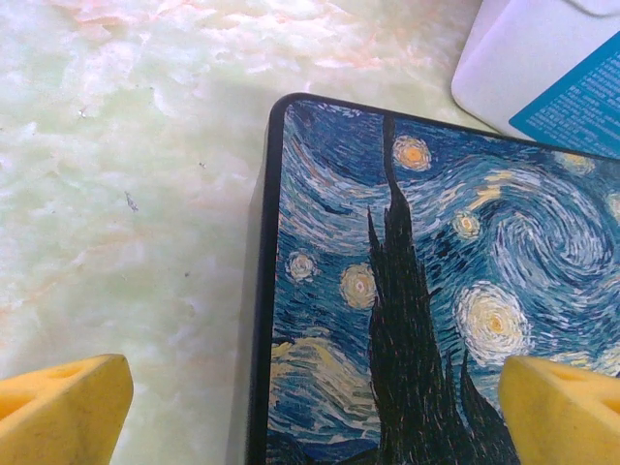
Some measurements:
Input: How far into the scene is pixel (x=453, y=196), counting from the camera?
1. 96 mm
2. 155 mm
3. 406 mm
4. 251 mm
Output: 2.
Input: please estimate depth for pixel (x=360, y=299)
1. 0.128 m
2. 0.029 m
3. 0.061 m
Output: 1.
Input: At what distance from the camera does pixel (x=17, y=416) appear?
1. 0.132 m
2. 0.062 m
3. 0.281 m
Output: 2.
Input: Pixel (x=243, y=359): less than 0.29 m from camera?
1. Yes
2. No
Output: 1.
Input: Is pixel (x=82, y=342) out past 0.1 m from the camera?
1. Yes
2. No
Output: 1.
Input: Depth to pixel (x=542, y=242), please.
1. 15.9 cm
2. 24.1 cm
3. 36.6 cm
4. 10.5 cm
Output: 1.
